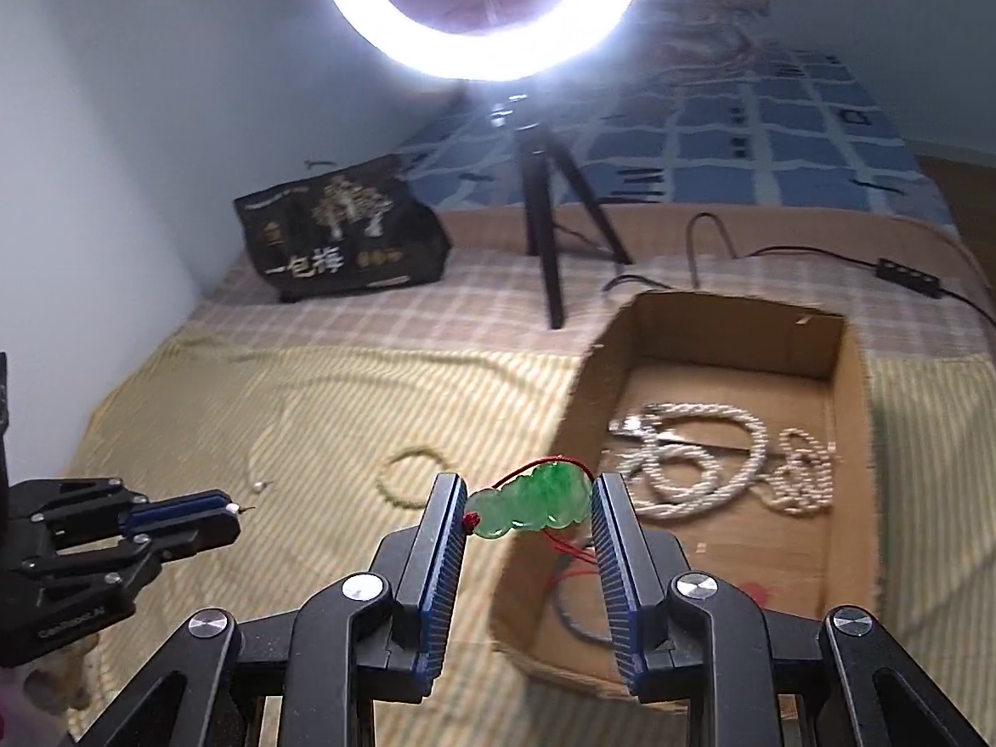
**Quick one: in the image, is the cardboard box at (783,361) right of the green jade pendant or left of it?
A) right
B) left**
A) right

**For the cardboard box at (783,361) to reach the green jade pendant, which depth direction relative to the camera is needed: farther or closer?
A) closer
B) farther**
A) closer

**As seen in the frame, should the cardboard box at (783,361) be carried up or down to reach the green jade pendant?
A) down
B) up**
A) down

